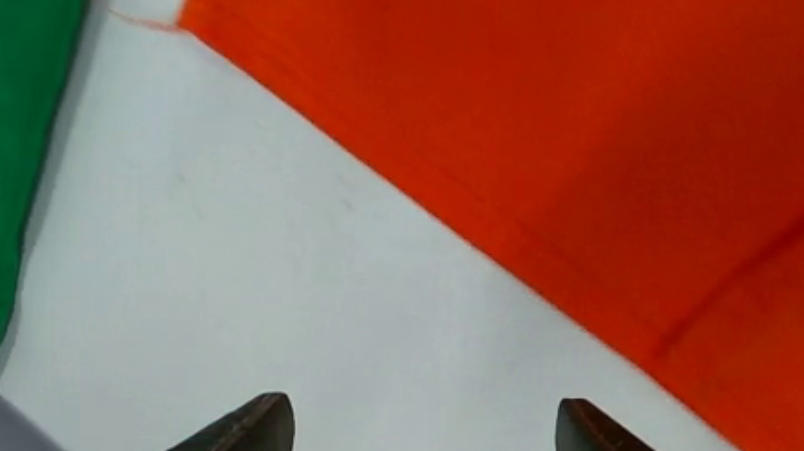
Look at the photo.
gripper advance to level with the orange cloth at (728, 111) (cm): 13.9
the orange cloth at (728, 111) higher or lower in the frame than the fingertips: higher
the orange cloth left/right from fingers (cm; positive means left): -10.5
